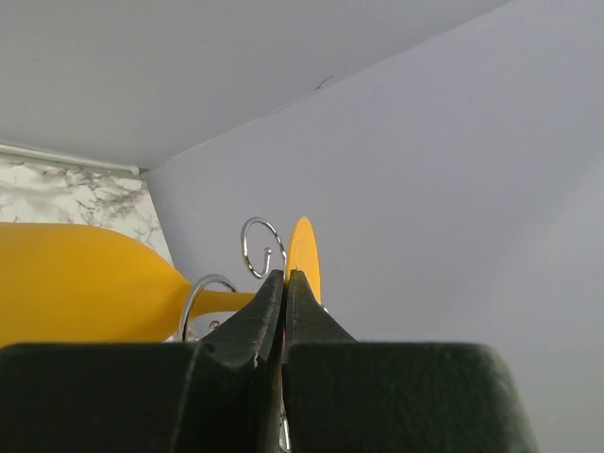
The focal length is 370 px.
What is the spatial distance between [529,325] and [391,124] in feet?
1.37

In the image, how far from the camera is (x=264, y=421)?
0.07 m

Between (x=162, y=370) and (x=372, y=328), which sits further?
(x=372, y=328)

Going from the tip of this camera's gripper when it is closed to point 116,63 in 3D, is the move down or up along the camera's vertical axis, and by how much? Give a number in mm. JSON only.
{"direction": "up", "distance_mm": 207}

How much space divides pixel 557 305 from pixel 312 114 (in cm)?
53.4

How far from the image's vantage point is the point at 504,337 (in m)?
0.63

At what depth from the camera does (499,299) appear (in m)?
0.62

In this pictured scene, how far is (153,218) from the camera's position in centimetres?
72.6

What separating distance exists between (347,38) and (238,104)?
209mm

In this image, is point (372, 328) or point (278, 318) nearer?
point (278, 318)

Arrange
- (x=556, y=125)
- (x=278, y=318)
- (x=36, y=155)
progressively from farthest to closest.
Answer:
1. (x=556, y=125)
2. (x=36, y=155)
3. (x=278, y=318)

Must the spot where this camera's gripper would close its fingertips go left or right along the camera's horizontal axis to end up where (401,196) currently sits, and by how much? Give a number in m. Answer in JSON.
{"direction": "right", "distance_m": 0.179}

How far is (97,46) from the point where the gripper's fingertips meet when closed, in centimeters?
37.0

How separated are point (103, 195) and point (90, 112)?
16.9cm

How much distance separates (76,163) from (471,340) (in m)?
0.72

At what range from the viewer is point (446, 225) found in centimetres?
64.3

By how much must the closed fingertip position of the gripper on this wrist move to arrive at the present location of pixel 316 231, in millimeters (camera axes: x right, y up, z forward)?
(28, 18, 554)

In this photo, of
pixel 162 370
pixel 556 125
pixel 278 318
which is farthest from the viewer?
pixel 556 125

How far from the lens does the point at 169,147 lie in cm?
71.2

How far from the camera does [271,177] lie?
2.362ft

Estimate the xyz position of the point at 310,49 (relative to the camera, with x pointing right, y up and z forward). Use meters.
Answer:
(0.008, 0.262, 0.531)

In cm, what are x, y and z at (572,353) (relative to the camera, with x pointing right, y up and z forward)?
(43.9, -20.1, 60.1)

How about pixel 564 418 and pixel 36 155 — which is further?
pixel 564 418

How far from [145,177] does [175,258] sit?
184 mm

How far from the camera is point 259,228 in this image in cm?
73.3

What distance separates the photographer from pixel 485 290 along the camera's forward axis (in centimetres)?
63.0

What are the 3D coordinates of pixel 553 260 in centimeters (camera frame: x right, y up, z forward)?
(40.8, -4.7, 60.1)
